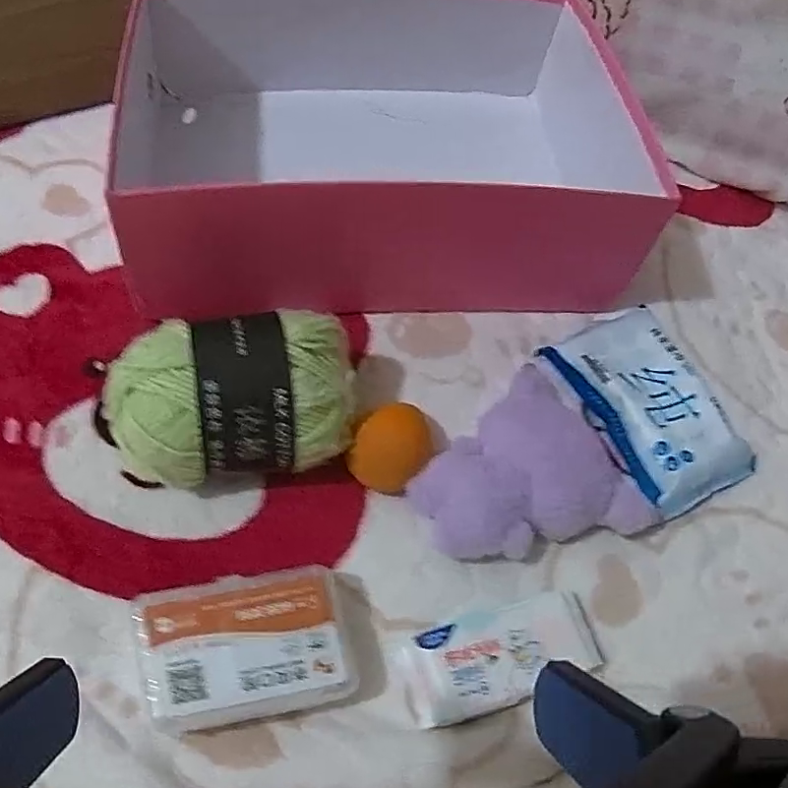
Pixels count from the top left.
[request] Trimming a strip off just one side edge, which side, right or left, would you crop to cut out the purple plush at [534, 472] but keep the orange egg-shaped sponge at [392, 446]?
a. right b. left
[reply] a. right
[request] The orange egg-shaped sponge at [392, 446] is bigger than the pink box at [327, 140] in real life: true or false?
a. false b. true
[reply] a. false
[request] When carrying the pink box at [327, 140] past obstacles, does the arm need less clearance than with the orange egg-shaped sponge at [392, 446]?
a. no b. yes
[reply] a. no
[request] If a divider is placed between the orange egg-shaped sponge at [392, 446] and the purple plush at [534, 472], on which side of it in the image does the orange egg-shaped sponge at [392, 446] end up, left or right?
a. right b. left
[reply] b. left
